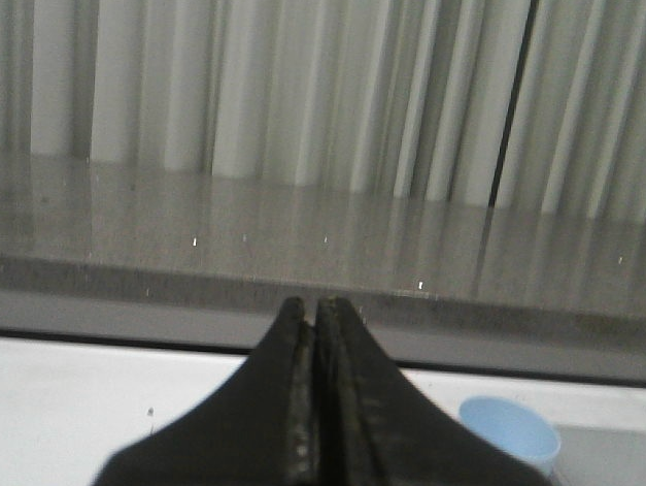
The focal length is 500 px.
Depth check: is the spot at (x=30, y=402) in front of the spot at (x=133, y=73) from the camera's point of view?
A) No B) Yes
B
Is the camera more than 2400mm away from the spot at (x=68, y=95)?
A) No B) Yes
A
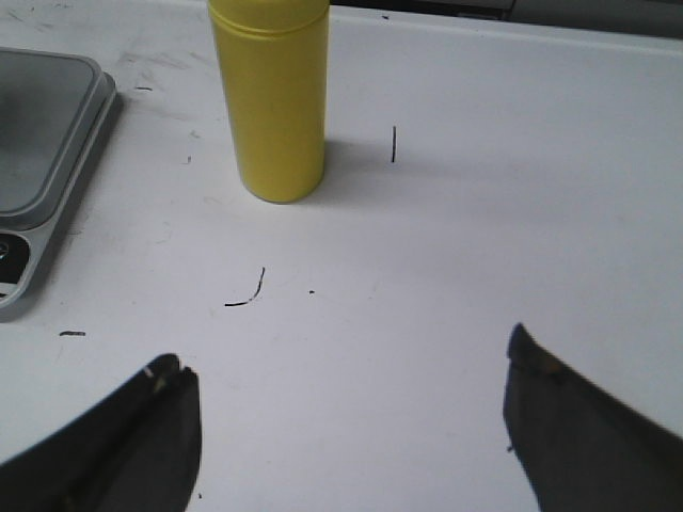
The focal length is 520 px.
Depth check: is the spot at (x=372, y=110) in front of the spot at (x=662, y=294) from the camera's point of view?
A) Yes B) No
B
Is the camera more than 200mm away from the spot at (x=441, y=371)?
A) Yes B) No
A
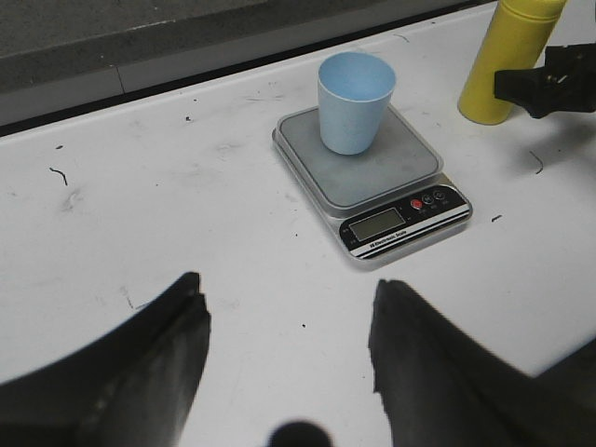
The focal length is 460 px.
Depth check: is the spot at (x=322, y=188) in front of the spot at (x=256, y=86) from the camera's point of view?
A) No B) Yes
B
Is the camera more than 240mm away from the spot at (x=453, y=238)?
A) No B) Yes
B
